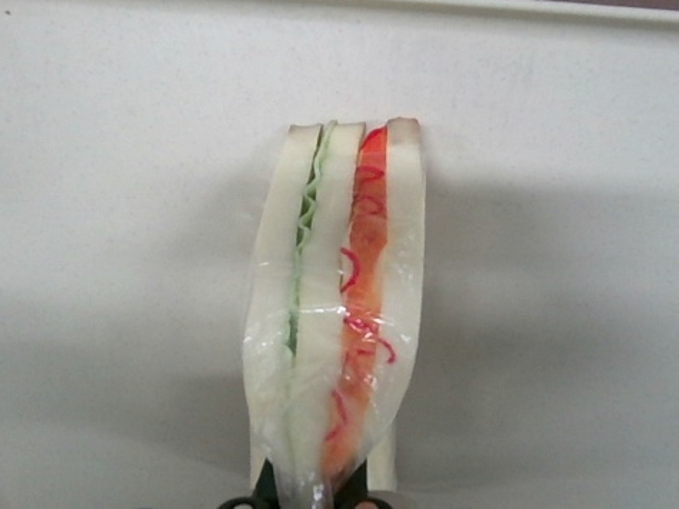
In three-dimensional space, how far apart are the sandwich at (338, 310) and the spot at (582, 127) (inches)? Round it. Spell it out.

five inches

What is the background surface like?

Plain, off-white, with a raised edge

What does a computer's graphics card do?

It produces the images that are shown on the screen.

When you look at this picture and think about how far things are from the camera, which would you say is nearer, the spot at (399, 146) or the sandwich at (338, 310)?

the sandwich at (338, 310)

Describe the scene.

A sandwich in clear plastic wrap is seen from above, with white bread and green and orange-red fillings. Dark gripper parts are at its near end. Behind it is a plain, off-white surface with soft shadows and a raised edge at the top.

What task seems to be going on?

Picking up or placing a wrapped sandwich

